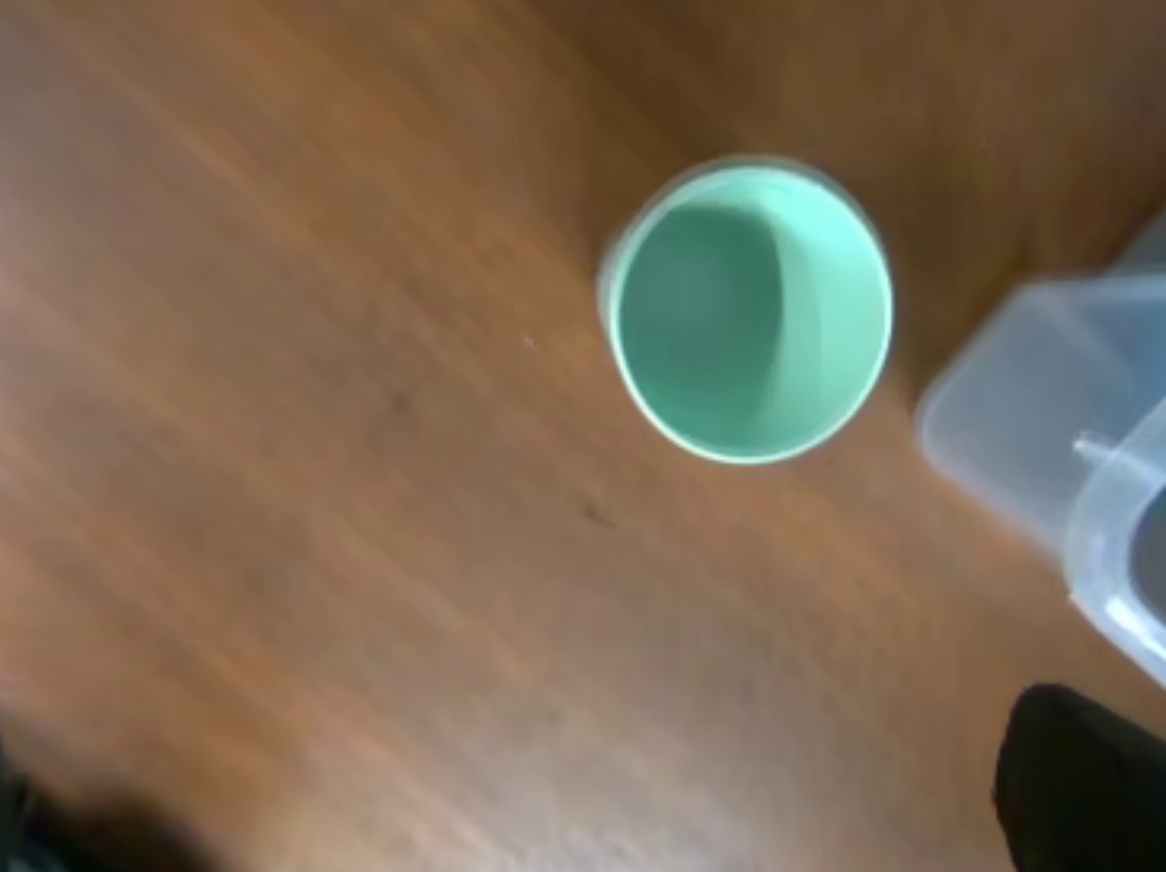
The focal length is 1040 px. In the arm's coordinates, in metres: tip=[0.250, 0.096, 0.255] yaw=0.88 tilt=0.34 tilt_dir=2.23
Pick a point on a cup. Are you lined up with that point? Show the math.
Cup: pixel (745, 276)
Spot straight below the gripper: (456, 376)
Error right in the picture ≈ 0.099 m
Error up in the picture ≈ 0.036 m
Picture right, in the arm's axes = (cos(yaw), sin(yaw)) = (cos(0.88), sin(0.88)) = (0.637, 0.771)
Picture up, in the arm's axes = (-sin(yaw), cos(yaw)) = (-0.771, 0.637)
Move = error right · picture right + error up · picture up = 0.099 · (0.637, 0.771) + 0.036 · (-0.771, 0.637) = (0.035, 0.099) m
New position = tip + move = (0.250, 0.096) + (0.035, 0.099) = (0.285, 0.195) m
Length of the move = √(0.035² + 0.099²) = 0.105 m
Lined up (within 0.02 m)? 0.105 ≥ 0.02, so no
